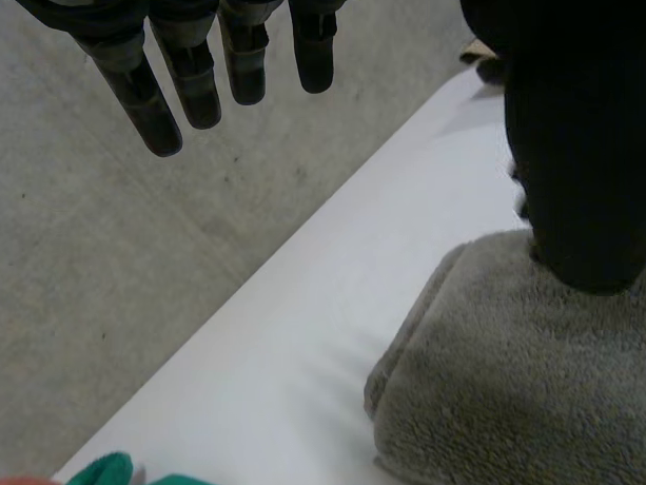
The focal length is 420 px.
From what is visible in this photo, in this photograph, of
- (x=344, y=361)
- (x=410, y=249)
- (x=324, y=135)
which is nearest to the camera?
(x=344, y=361)

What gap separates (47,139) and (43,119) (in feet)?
0.091

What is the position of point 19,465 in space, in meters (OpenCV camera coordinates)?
(-0.434, 0.319, 0.588)

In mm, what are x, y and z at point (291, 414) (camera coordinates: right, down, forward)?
(-28, 154, 367)

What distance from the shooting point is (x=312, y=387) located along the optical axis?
0.380m

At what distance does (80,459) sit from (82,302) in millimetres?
225

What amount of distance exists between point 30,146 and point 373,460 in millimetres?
602

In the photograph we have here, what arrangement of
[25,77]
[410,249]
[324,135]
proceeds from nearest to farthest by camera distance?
[410,249]
[25,77]
[324,135]

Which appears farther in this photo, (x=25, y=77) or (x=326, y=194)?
(x=326, y=194)

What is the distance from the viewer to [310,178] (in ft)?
2.563

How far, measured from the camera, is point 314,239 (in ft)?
2.200

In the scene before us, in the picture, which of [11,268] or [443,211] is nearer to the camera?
[443,211]

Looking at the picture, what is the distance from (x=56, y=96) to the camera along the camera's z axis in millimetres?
586

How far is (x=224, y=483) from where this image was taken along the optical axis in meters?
0.350

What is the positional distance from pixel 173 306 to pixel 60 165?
265 millimetres

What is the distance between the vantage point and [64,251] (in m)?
0.601

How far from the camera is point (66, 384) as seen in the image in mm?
610

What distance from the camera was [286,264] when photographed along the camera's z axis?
2.197 ft

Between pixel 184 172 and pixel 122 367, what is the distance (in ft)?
1.062

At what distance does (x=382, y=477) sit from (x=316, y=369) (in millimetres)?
143

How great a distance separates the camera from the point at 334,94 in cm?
79.5

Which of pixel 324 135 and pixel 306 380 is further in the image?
pixel 324 135

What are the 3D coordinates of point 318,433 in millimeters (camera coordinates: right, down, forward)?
(-3, 154, 329)
